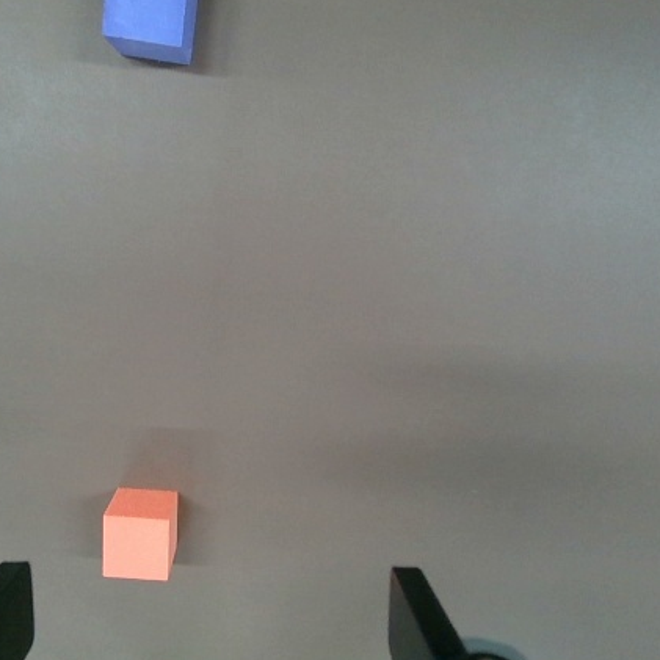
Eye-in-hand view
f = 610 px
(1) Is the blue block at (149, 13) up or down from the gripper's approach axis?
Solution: Go up.
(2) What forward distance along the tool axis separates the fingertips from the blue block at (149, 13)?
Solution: Estimated 31.0 centimetres.
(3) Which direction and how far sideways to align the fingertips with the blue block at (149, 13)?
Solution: Close to 6.4 centimetres left.
